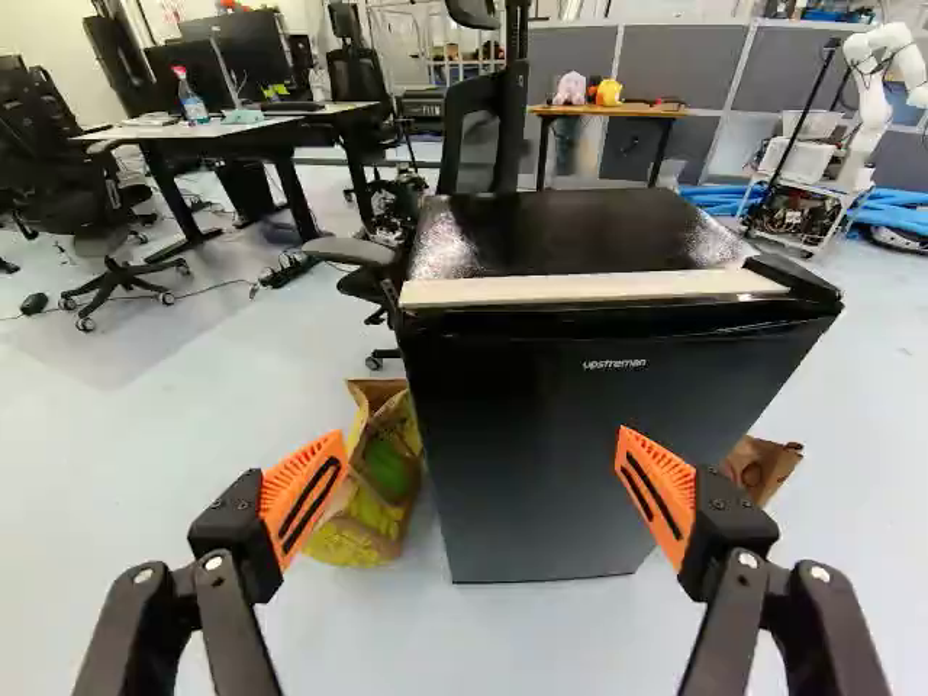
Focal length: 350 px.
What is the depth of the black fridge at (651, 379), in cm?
41.4
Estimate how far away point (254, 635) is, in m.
0.09
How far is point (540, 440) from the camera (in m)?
0.47
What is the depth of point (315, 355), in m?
1.54
